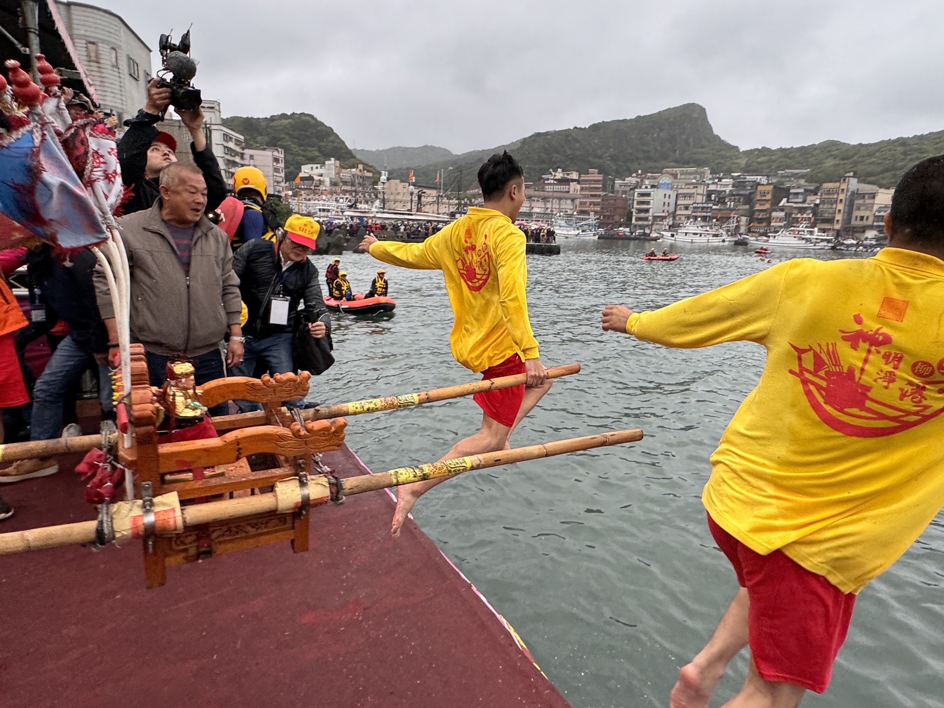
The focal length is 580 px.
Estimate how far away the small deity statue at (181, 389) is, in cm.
229.5
